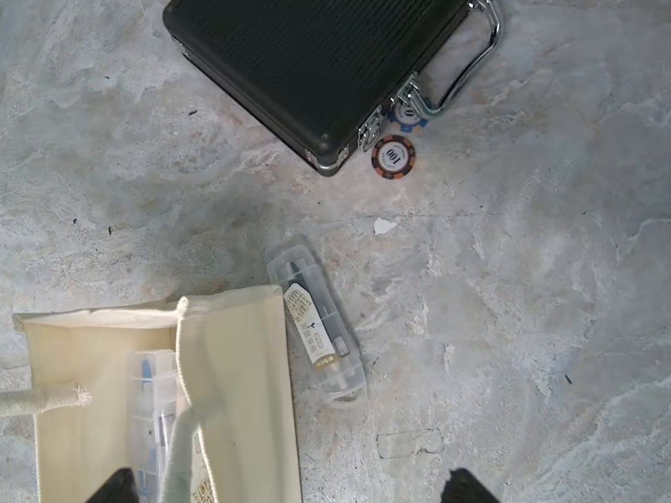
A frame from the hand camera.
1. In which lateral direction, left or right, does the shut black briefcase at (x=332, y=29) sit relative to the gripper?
right
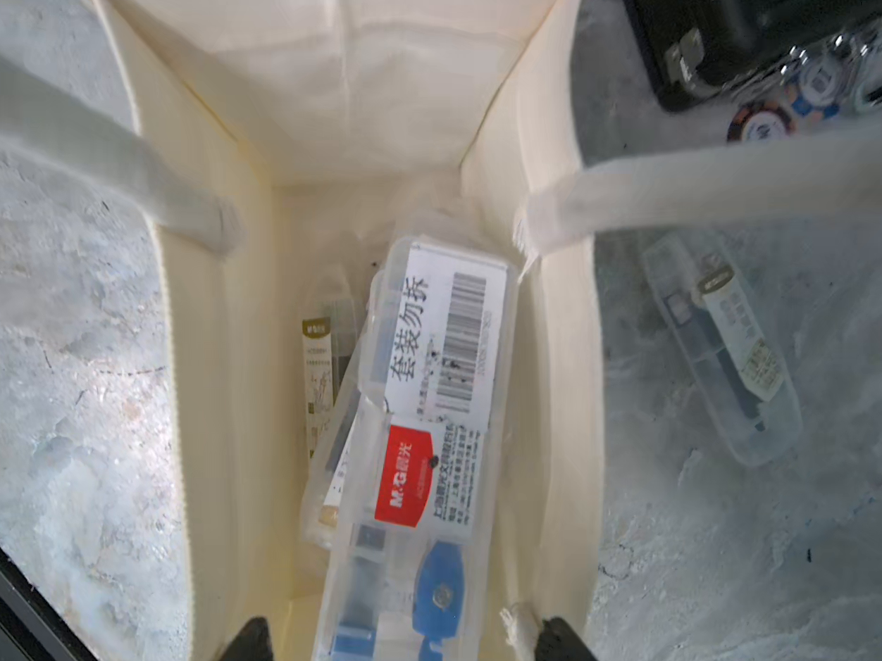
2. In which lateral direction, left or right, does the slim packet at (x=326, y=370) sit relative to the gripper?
left
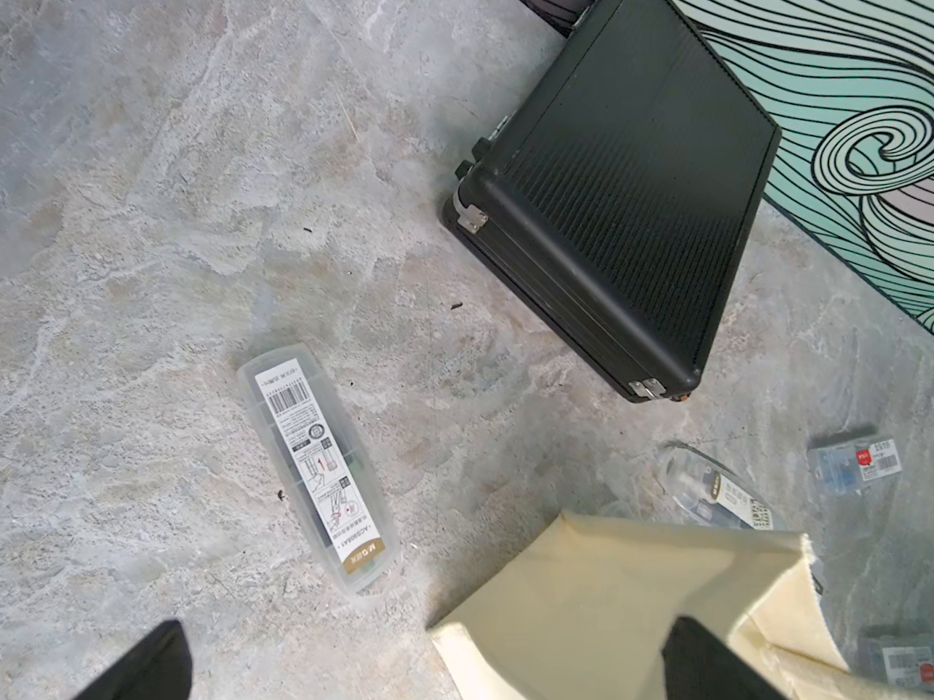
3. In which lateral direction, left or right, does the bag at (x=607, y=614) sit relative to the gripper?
right
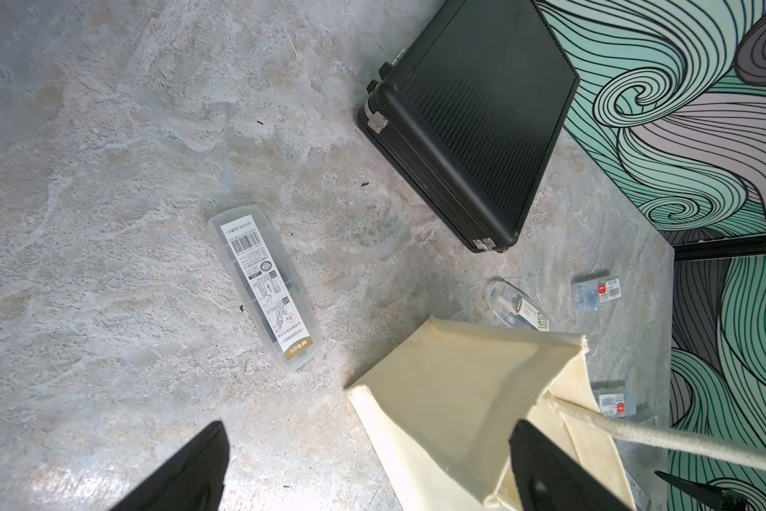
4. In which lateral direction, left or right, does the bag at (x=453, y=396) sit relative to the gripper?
right
